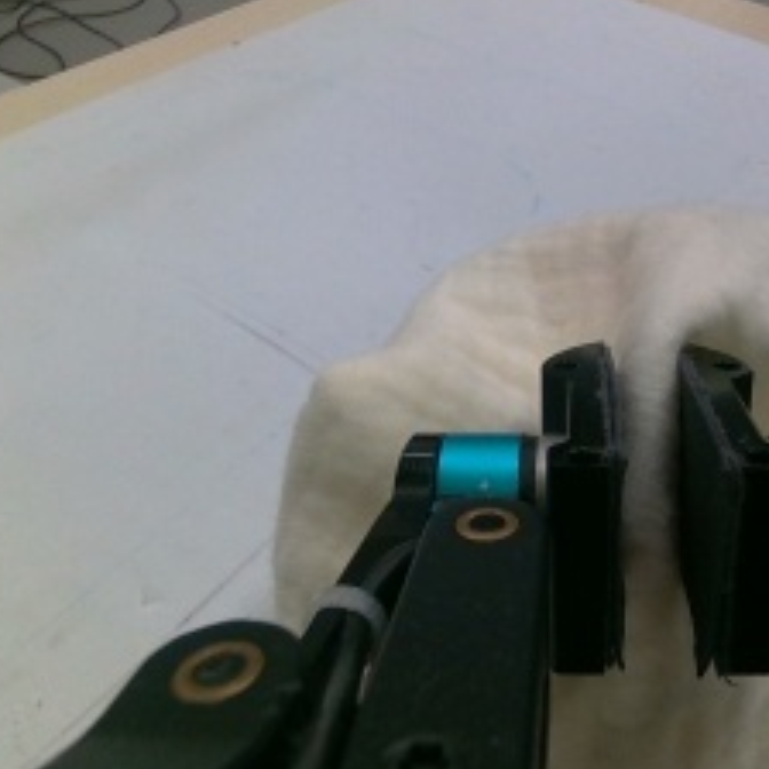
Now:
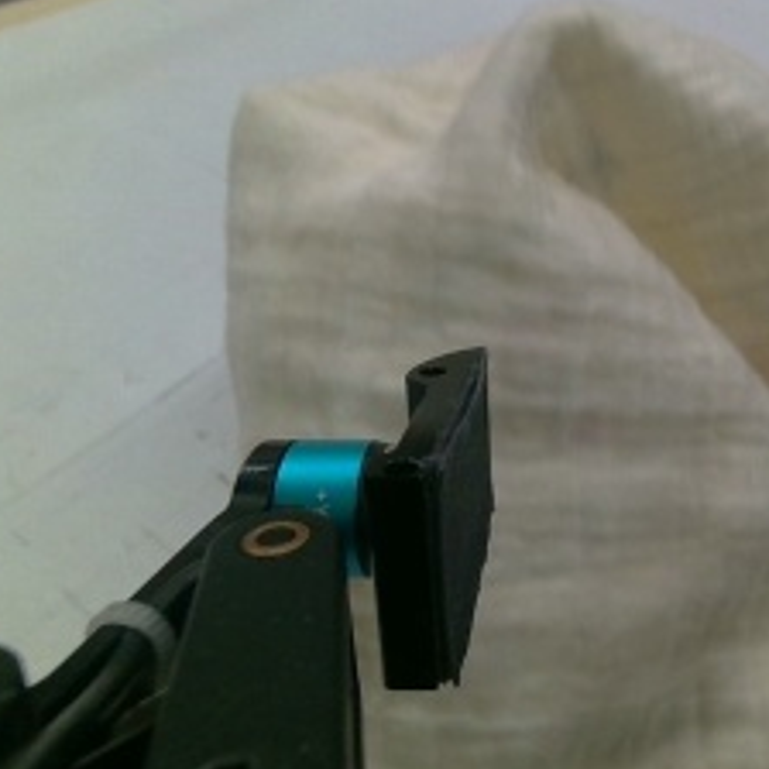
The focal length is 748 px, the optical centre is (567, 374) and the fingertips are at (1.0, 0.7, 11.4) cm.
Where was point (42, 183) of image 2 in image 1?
[45, 336]
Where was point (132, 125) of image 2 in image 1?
[139, 258]
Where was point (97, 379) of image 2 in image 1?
[112, 598]
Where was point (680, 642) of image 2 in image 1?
out of view
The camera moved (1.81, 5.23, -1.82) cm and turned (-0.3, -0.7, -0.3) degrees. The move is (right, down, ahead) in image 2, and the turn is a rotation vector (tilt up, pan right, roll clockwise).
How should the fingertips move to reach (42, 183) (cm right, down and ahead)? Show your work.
Match in image 1: (45, 336)
Lens distortion: small
Without the rotation = (45, 336) rotated by (0.3, 0.7, 0.3) degrees = (59, 330)
Shift in y = 330 − 183 = 147 px
Pixels from centre = 330 − 374 = -44 px
Depth = (focal length × move down − pixels from centre × move ahead) ÷ shift = (748 × 5.23 − (-44) × (-1.82)) ÷ 147 = (3912.04 − 80.08) ÷ 147 = 3831.96 ÷ 147 = 26.1 cm
Right of the camera ≈ -18.5 cm
Down from the camera ≈ -6.7 cm
From the fingertips = (right, down, depth) − fingertips = (-18.5, -6.7, 26.1) − (1.0, 0.7, 11.4) = (-19.5, -7.4, 14.7) cm
Would the fingertips close on that exact spot? no
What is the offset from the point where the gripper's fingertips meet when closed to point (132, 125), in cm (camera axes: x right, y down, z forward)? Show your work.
Match in image 1: (139, 258)
Lens distortion: small
Without the rotation = (139, 258) rotated by (0.3, 0.7, 0.3) degrees = (151, 253)
Shift in y = 253 − 125 = 128 px
Pixels from centre = 253 − 374 = -121 px
Depth = (focal length × move down − pixels from centre × move ahead) ÷ shift = (748 × 5.23 − (-121) × (-1.82)) ÷ 128 = (3912.04 − 220.22) ÷ 128 = 3691.82 ÷ 128 = 28.8 cm
Right of the camera ≈ -16.9 cm
Down from the camera ≈ -9.7 cm
From the fingertips = (right, down, depth) − fingertips = (-16.9, -9.7, 28.8) − (1.0, 0.7, 11.4) = (-17.9, -10.4, 17.4) cm
Would the fingertips close on that exact spot? no
